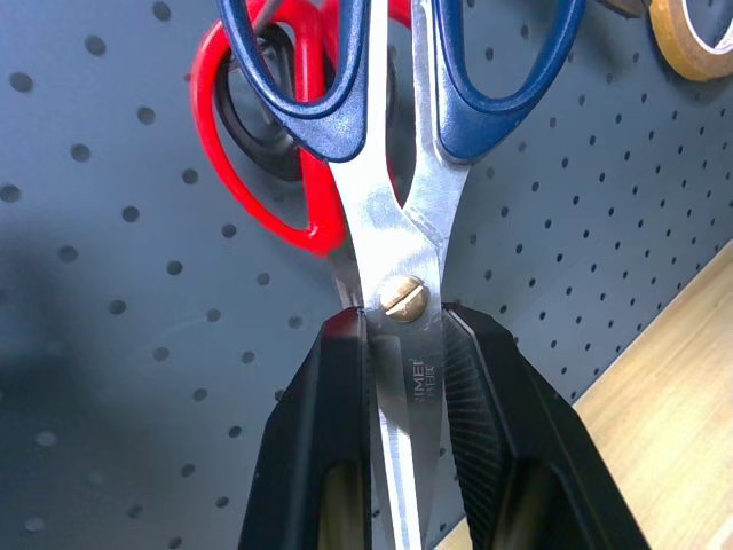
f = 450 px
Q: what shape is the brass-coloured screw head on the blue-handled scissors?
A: Round, with a slot
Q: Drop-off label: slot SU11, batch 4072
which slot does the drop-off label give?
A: The label gives slot SU11.
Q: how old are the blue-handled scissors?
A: Can't tell their age from the photo.
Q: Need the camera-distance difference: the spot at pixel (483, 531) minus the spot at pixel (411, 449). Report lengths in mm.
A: Approximately -33 mm.
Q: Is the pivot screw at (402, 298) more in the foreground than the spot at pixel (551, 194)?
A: Yes.
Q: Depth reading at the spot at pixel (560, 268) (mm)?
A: Approximately 280 mm.
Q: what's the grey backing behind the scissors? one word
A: Pegboard
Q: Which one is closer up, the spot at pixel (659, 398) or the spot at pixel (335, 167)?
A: The spot at pixel (335, 167).
